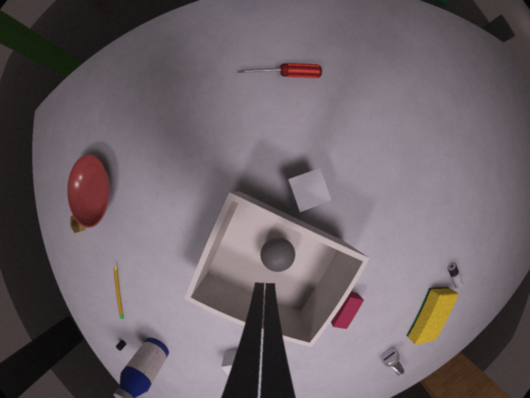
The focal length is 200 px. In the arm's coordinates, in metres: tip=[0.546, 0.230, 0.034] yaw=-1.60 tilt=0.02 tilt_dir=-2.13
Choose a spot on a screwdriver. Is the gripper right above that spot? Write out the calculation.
Screwdriver: at (293, 70)
Spot straight below the gripper: (264, 252)
Gap right in the picture ≈ 0.028 m
Gap up in the picture ≈ 0.234 m
Picture right, in the arm's axes = (cos(yaw), sin(yaw)) = (cos(-1.60), sin(-1.60)) = (-0.029, -1.000)
Picture up, in the arm's axes = (-sin(yaw), cos(yaw)) = (1.000, -0.029)
Move = gap right × picture right + gap up × picture up = 0.028 × (-0.029, -1.000) + 0.234 × (1.000, -0.029) = (0.233, -0.035) m
New position = tip + move = (0.546, 0.230) + (0.233, -0.035) = (0.779, 0.195) m
Distance to move = √(0.233² + (-0.035)²) = 0.236 m
Lined up (within 0.02 m)? 0.236 ≥ 0.02, so no
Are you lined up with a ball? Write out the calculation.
Ball: at (277, 254)
Spot straight below the gripper: (264, 252)
Gap right in the picture ≈ 0.014 m
Gap up in the picture ≈ -0.001 m
Picture right, in the arm's axes = (cos(yaw), sin(yaw)) = (cos(-1.60), sin(-1.60)) = (-0.029, -1.000)
Picture up, in the arm's axes = (-sin(yaw), cos(yaw)) = (1.000, -0.029)
Move = gap right × picture right + gap up × picture up = 0.014 × (-0.029, -1.000) + (-0.001) × (1.000, -0.029) = (-0.001, -0.014) m
New position = tip + move = (0.546, 0.230) + (-0.001, -0.014) = (0.545, 0.216) m
Distance to move = √((-0.001)² + (-0.014)²) = 0.014 m
Lined up (within 0.02 m)? 0.014 < 0.02, so yes
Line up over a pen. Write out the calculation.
Pen: at (118, 291)
Spot straight below the gripper: (264, 252)
Gap right in the picture ≈ -0.252 m
Gap up in the picture ≈ -0.112 m
Picture right, in the arm's axes = (cos(yaw), sin(yaw)) = (cos(-1.60), sin(-1.60)) = (-0.029, -1.000)
Picture up, in the arm's axes = (-sin(yaw), cos(yaw)) = (1.000, -0.029)
Move = gap right × picture right + gap up × picture up = -0.252 × (-0.029, -1.000) + (-0.112) × (1.000, -0.029) = (-0.105, 0.255) m
New position = tip + move = (0.546, 0.230) + (-0.105, 0.255) = (0.441, 0.485) m
Distance to move = √((-0.105)² + 0.255²) = 0.276 m
Already lined up (within 0.02 m)? 0.276 ≥ 0.02, so no
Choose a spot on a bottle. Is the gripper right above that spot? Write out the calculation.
Bottle: at (142, 368)
Spot straight below the gripper: (264, 252)
Gap right in the picture ≈ -0.184 m
Gap up in the picture ≈ -0.210 m
Picture right, in the arm's axes = (cos(yaw), sin(yaw)) = (cos(-1.60), sin(-1.60)) = (-0.029, -1.000)
Picture up, in the arm's axes = (-sin(yaw), cos(yaw)) = (1.000, -0.029)
Move = gap right × picture right + gap up × picture up = -0.184 × (-0.029, -1.000) + (-0.210) × (1.000, -0.029) = (-0.205, 0.190) m
New position = tip + move = (0.546, 0.230) + (-0.205, 0.190) = (0.341, 0.420) m
Distance to move = √((-0.205)² + 0.190²) = 0.280 m
Lined up (within 0.02 m)? 0.280 ≥ 0.02, so no
